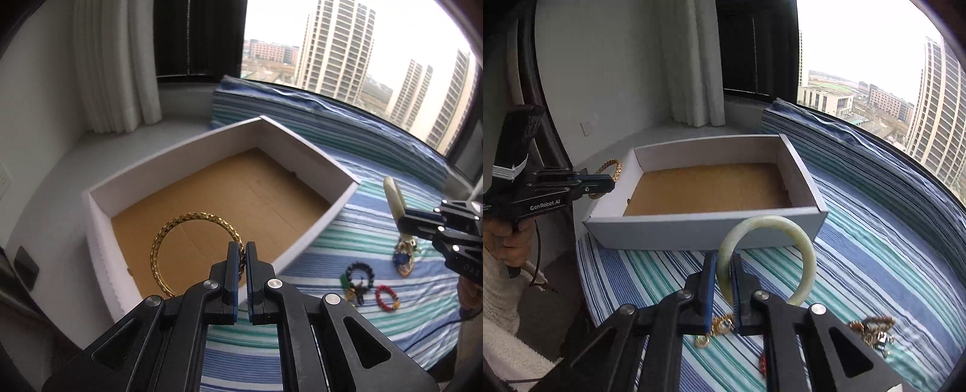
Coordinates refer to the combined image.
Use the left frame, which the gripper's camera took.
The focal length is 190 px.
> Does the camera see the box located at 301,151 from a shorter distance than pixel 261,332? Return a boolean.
False
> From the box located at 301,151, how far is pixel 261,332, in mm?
381mm.
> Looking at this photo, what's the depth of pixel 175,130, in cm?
58.0cm.
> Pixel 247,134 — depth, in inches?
18.4in.
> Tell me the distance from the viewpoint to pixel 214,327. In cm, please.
23.7cm.
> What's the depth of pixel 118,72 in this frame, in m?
0.391m.
